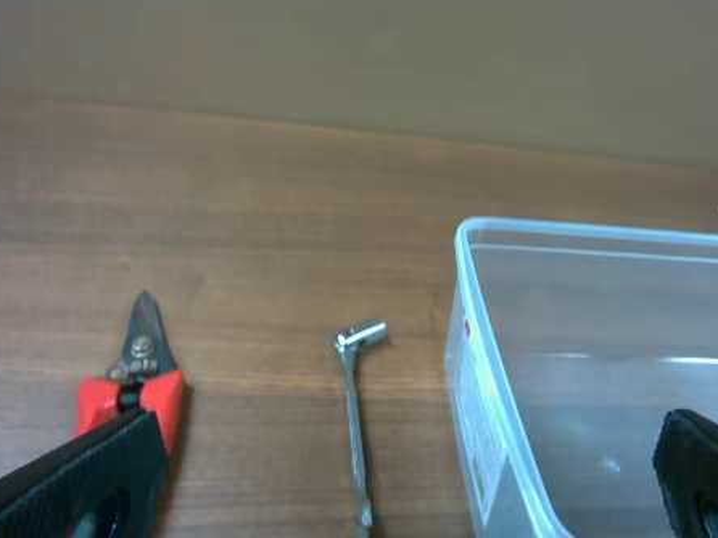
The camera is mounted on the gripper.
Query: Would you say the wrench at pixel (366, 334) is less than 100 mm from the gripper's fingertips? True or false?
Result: false
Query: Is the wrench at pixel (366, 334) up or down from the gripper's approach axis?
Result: In the end effector's frame, the vertical direction toward the wrench at pixel (366, 334) is down.
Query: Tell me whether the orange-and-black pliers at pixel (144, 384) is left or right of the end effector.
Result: Left, judging by the image.
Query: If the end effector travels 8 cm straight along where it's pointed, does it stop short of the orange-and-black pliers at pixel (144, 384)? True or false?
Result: true
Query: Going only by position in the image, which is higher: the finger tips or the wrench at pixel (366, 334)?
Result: In the image, the wrench at pixel (366, 334) appears higher than the finger tips.
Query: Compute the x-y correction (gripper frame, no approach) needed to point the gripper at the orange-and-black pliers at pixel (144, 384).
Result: The gripper should go 142 mm left and 111 mm down.
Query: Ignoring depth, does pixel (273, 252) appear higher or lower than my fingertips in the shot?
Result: In the shot, pixel (273, 252) appears higher than the fingertips.
